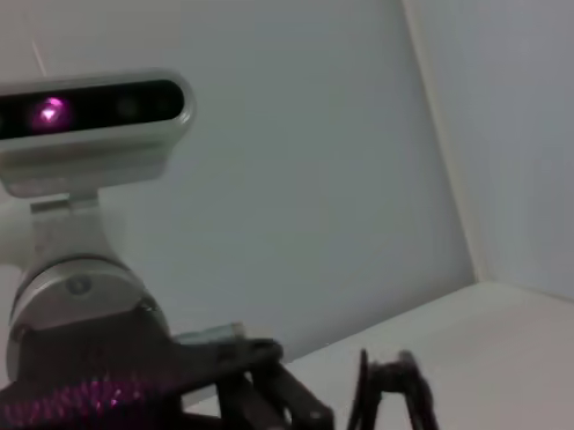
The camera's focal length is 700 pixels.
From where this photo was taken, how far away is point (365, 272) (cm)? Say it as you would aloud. Seventy-seven centimetres
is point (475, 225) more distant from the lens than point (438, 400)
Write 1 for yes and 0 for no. 1
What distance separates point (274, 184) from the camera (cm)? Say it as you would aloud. Seventy-three centimetres
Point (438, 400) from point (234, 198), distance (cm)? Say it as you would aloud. Twenty-nine centimetres
